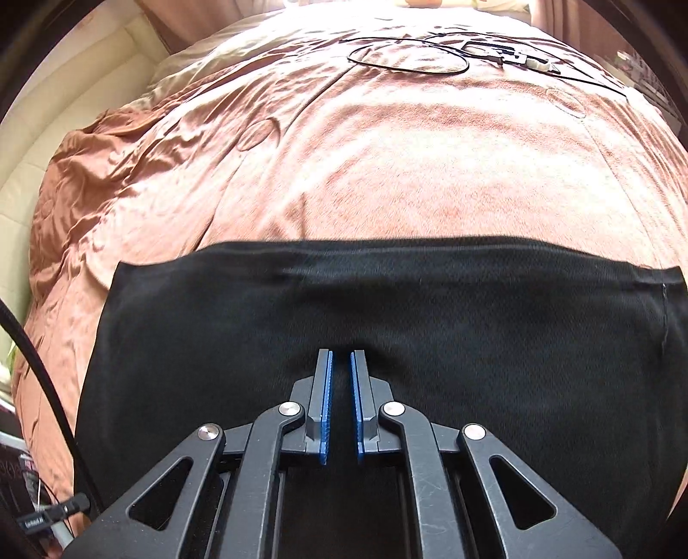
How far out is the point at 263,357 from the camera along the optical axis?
154 millimetres

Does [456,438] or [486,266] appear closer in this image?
[456,438]

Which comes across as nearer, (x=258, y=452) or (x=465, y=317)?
(x=258, y=452)

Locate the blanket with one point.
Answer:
[409, 172]

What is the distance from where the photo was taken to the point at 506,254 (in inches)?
5.55

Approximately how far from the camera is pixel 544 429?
0.330 feet

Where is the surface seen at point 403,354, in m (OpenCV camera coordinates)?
(0.030, 0.033, 0.136)

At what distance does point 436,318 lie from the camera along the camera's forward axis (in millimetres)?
142

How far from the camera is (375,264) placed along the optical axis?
15.8 centimetres

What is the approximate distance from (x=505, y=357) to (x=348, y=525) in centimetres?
11.8

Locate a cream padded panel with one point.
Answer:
(43, 142)

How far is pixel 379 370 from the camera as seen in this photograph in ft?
0.438

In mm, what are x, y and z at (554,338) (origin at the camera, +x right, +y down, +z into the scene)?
(116, 26, 117)

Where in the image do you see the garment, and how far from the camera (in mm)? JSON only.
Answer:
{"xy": [430, 310], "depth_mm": 144}

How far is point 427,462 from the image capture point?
63 millimetres

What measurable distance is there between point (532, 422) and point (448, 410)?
4.9 centimetres

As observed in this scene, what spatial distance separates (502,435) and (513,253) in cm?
10.3

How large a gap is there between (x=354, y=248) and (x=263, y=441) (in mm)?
124

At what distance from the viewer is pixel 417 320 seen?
143 mm
